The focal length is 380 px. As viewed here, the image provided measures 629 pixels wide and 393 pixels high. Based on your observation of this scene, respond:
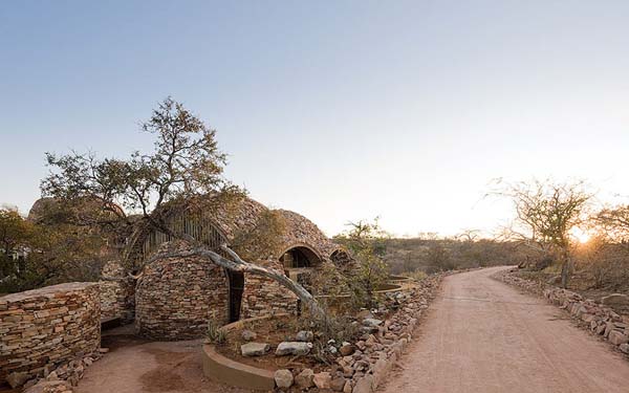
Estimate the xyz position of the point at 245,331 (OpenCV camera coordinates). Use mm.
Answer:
(-1433, 2823, 7945)

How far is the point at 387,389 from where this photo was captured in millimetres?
5121

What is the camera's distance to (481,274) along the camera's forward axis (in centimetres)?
2053

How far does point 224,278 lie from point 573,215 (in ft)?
39.5

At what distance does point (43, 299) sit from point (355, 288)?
24.6ft

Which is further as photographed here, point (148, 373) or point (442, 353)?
point (148, 373)

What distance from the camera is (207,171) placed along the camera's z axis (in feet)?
30.3

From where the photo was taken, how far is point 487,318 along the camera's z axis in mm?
8414

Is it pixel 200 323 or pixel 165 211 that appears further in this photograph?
pixel 200 323

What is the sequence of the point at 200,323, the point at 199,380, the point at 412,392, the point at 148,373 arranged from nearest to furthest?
the point at 412,392 → the point at 199,380 → the point at 148,373 → the point at 200,323

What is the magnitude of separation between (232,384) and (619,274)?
11.8 metres

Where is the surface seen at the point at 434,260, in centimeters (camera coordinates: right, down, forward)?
(887, 473, 2814)

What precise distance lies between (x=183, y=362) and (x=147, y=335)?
4.55m

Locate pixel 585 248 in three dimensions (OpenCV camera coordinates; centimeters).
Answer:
(911, 176, 1279)

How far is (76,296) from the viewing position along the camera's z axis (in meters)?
9.77

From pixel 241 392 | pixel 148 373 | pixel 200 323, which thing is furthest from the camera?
pixel 200 323

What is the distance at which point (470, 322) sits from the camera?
8.12 meters

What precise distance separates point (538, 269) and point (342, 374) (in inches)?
702

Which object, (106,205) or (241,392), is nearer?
(241,392)

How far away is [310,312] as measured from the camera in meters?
8.02

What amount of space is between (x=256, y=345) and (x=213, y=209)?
12.5 feet

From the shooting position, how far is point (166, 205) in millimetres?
9195

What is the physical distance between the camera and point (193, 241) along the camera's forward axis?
9062mm
